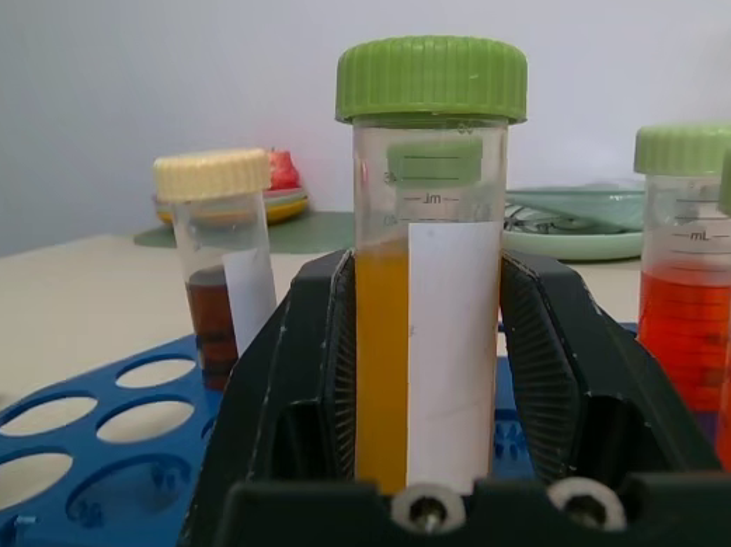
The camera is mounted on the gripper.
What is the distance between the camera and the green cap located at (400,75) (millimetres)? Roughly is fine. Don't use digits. Eighty-six millimetres
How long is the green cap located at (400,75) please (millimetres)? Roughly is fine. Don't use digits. Thirty-two millimetres
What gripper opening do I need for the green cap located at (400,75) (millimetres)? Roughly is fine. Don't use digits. Eleven millimetres
